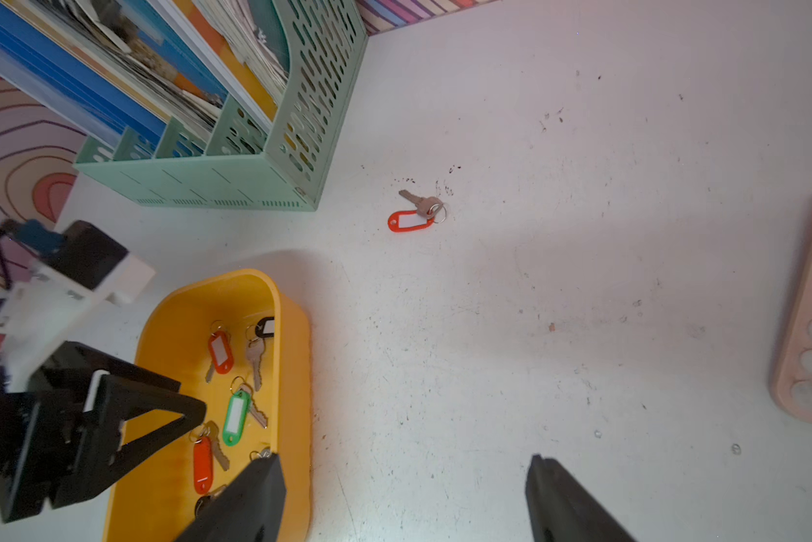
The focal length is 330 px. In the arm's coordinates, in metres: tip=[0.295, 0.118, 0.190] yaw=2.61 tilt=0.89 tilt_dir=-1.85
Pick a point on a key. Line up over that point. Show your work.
Key: at (427, 203)
Going straight down, the gripper lands at: (479, 451)
Offset right in the image ≈ -0.037 m
Offset up in the image ≈ 0.216 m
Image right, in the arm's axes = (cos(yaw), sin(yaw)) = (cos(2.61), sin(2.61)) = (-0.862, 0.507)
Image up, in the arm's axes = (-sin(yaw), cos(yaw)) = (-0.507, -0.862)
Move = offset right × image right + offset up × image up = -0.037 × (-0.862, 0.507) + 0.216 × (-0.507, -0.862) = (-0.078, -0.205) m
New position = tip + move = (0.295, 0.118) + (-0.078, -0.205) = (0.217, -0.087) m
Distance to move = √((-0.078)² + (-0.205)²) = 0.219 m
Lined up before the move (within 0.02 m)? 0.219 ≥ 0.02, so no
